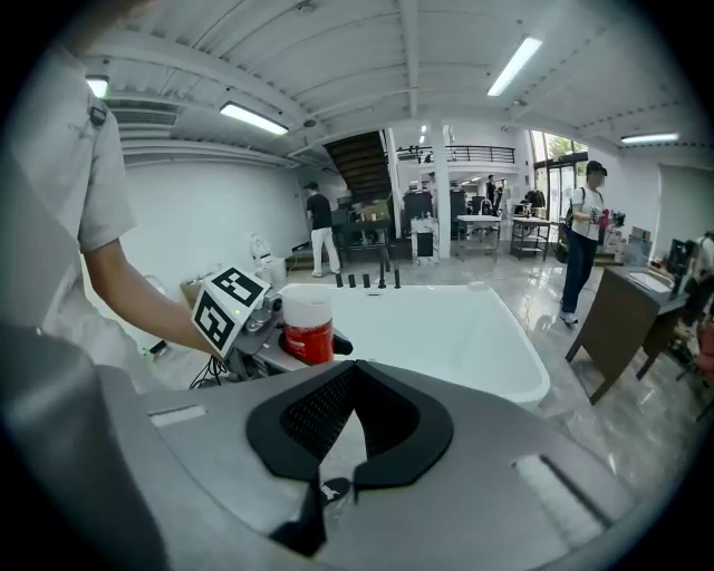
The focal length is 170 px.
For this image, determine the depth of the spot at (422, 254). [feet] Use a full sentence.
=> The distance from the camera to the spot at (422, 254) is 9.1ft.
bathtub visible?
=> yes
